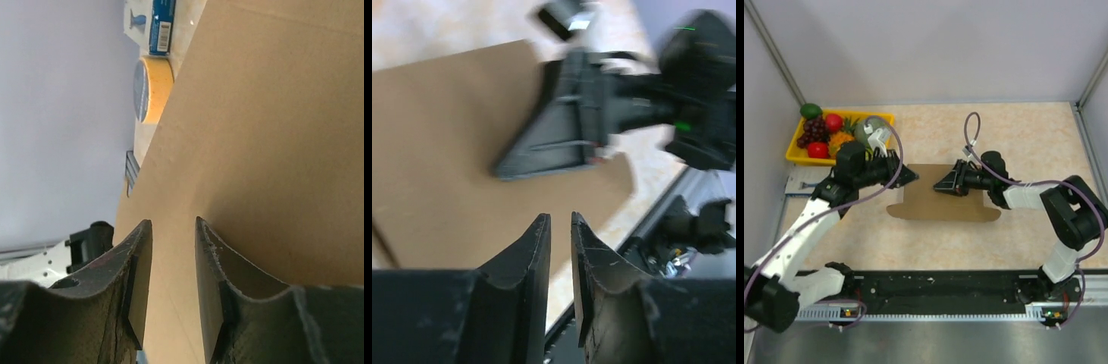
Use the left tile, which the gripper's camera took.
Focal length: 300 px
The yellow tape roll located at (147, 91), relative to the gripper: left side or right side? Answer in a sentence.
I'd say left.
Tool tip moves 0.1 metres along its heading. Still short of the yellow tape roll located at (147, 91) afterwards? True or false?
true
